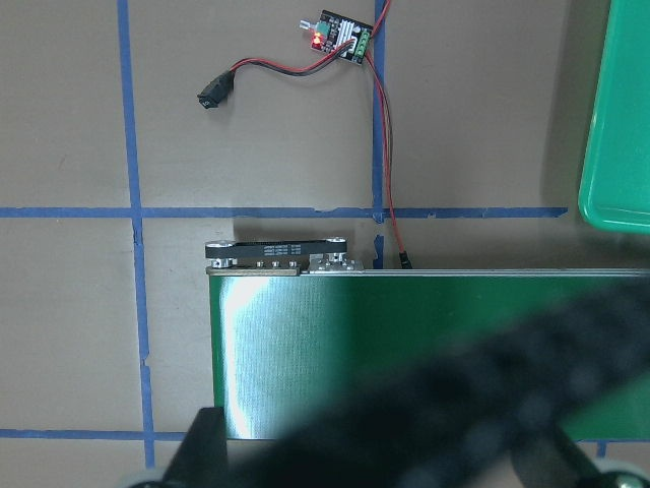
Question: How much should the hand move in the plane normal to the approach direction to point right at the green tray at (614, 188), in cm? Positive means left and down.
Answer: -26, -8

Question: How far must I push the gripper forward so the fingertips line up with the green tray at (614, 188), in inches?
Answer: 12

